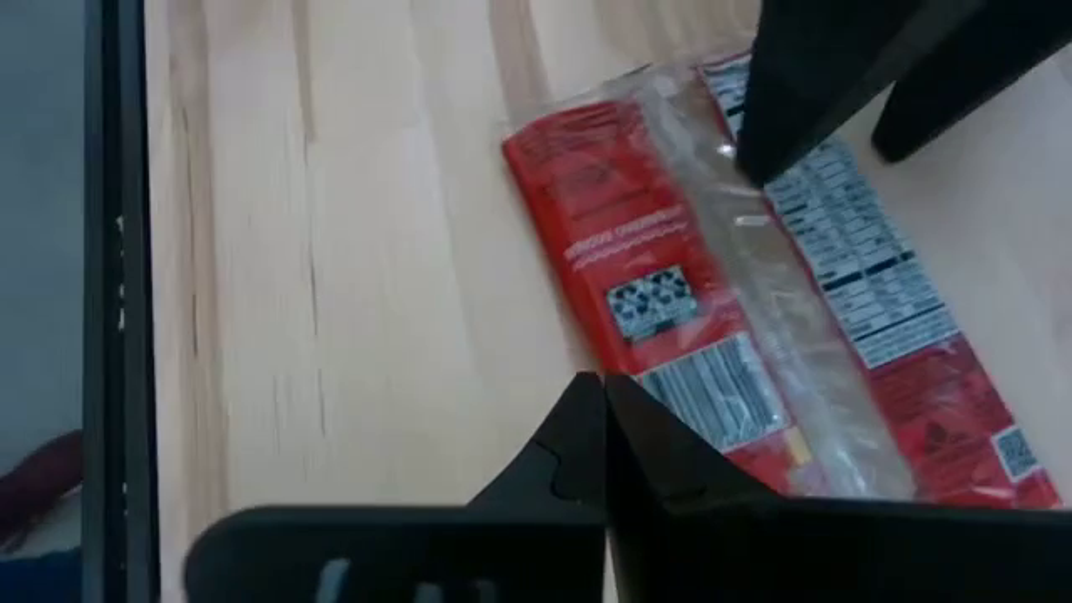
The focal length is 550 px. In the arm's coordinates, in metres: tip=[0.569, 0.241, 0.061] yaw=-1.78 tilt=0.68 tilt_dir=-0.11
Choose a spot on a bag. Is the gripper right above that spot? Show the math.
Bag: pixel (762, 319)
Spot straight below the gripper: (592, 424)
Error right in the image ~ 0.053 m
Error up in the image ~ 0.032 m
Image right, in the arm's axes = (cos(yaw), sin(yaw)) = (cos(-1.78), sin(-1.78)) = (-0.208, -0.978)
Image up, in the arm's axes = (-sin(yaw), cos(yaw)) = (0.978, -0.208)
Move = error right * image right + error up * image up = 0.053 * (-0.208, -0.978) + 0.032 * (0.978, -0.208) = (0.020, -0.058) m
Target = tip + move = (0.569, 0.241) + (0.020, -0.058) = (0.589, 0.183) m
Distance to move = sqrt(0.020**2 + (-0.058)**2) = 0.061 m
Lined up (within 0.02 m)? 0.061 >= 0.02, so no
